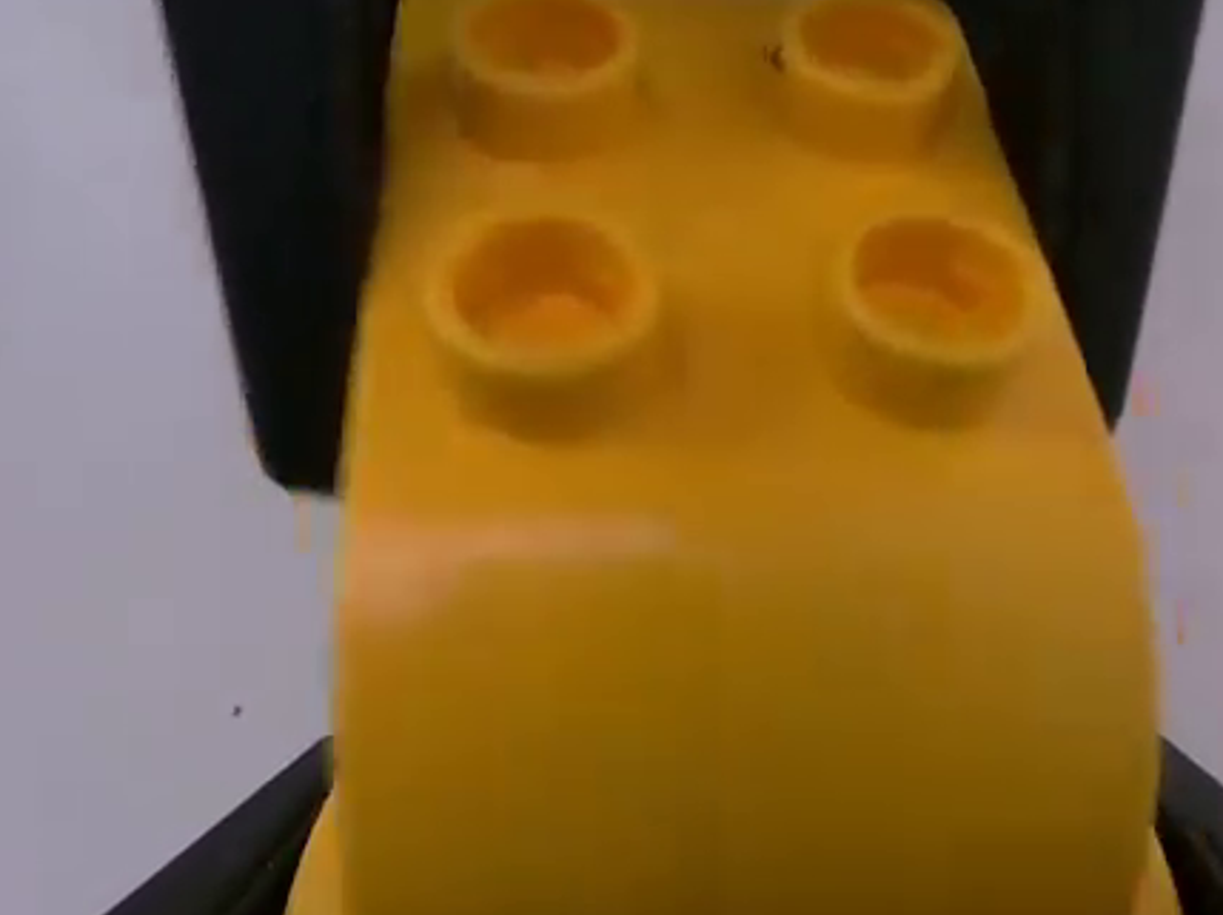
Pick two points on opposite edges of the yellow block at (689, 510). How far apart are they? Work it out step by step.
Real span ~ 3.1 cm
Endpoints: (342, 519), (1128, 499)
Span in the image = sqrt((1128 - 342)**2 + (519 - 499)**2) = 786 px
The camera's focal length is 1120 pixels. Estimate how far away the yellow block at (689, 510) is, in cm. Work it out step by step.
Distance from the camera = focal length * real span / span in the image = 1120 * 3.1 / 786 = 4.4 cm
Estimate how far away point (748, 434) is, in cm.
4.5
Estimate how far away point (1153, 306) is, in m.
0.137
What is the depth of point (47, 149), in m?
0.156
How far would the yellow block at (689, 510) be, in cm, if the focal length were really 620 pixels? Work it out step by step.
Distance from the camera = focal length * real span / span in the image = 620 * 3.1 / 786 = 2.4 cm
